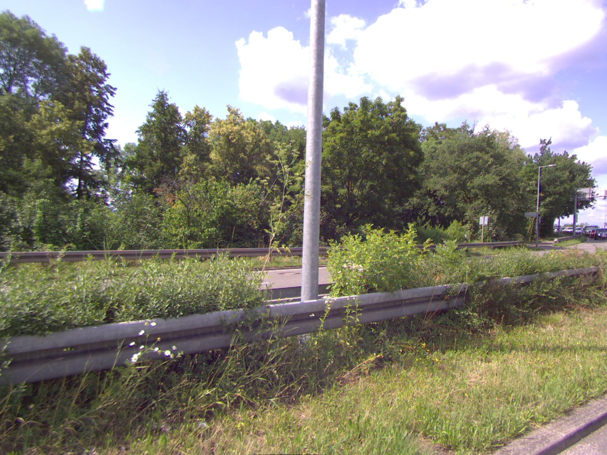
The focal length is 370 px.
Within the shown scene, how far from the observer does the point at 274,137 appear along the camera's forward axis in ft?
10.7

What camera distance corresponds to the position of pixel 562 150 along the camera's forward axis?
55467mm

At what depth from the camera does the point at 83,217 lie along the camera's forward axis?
14318 millimetres

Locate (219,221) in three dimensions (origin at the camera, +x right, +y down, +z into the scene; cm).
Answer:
(-424, -30, 1873)

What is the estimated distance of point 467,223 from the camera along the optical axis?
30963 mm

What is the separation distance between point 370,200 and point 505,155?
17.7 metres

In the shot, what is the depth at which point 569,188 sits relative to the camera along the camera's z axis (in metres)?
49.4

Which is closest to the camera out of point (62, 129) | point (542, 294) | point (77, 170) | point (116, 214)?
point (542, 294)

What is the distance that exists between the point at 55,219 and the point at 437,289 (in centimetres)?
1506

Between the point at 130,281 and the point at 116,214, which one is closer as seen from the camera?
the point at 130,281

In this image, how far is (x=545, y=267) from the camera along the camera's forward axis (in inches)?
254

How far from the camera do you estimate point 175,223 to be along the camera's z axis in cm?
1984

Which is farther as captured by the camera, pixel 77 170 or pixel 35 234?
pixel 77 170

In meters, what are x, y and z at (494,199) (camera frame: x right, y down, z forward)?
(16.67, -2.34, 33.34)

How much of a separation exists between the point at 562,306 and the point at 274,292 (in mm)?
5116

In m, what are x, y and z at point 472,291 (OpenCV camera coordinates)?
(2.17, 0.79, 4.88)

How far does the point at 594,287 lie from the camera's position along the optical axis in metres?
7.05

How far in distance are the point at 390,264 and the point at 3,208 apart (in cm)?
1542

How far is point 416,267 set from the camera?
178 inches

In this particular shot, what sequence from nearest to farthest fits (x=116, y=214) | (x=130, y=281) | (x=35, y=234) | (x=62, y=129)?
(x=130, y=281), (x=35, y=234), (x=116, y=214), (x=62, y=129)

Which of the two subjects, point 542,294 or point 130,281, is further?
point 130,281

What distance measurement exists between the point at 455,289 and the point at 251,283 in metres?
5.59

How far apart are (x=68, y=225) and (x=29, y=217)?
1.38 m
